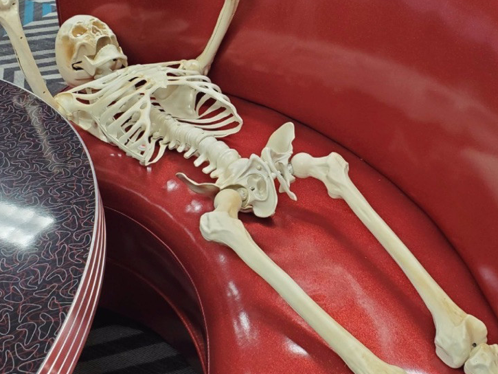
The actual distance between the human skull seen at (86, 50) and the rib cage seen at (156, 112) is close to 0.20 meters.
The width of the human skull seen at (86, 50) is 0.14 meters.
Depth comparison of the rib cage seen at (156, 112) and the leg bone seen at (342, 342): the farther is the rib cage.
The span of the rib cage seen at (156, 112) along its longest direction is 0.35 meters.
